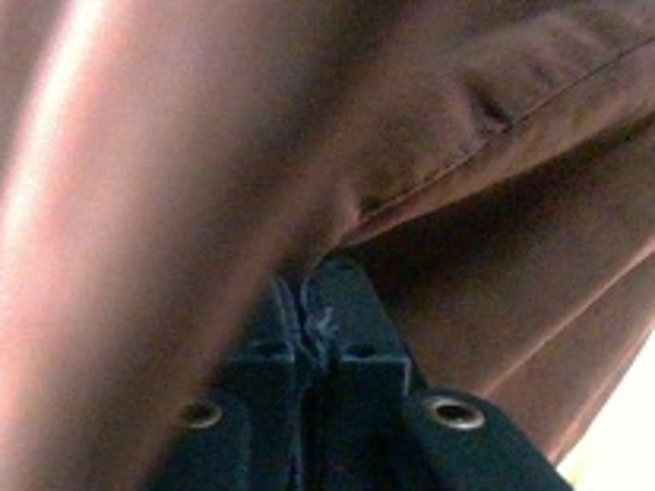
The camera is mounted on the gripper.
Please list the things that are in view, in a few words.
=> Brown fabric, dark gripper jaws
Pixel (501,286) or pixel (381,416): which one is nearer the camera? Format: JSON
=> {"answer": "pixel (381,416)"}
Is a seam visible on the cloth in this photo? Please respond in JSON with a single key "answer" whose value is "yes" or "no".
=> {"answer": "yes"}
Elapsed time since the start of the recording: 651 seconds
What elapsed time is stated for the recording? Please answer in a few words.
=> 651 seconds
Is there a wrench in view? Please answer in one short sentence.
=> No, there is no wrench in view.
